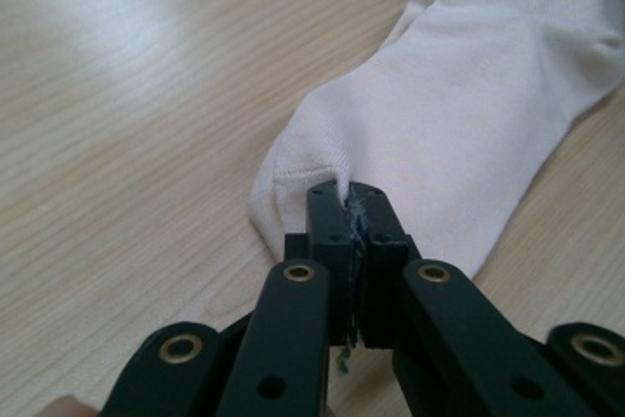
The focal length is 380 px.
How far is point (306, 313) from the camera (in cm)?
6.3
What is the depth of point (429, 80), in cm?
15.9
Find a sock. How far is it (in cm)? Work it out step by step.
Position in the image: (440, 125)
Edges: (363, 65), (526, 187)
Span in the image = √((526 - 363)² + (187 - 65)²) = 204 px
Actual span ≈ 8.0 cm
Depth = focal length · actual span / span in the image = 380 · 8.0 / 204 = 14.9 cm
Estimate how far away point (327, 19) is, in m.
0.188
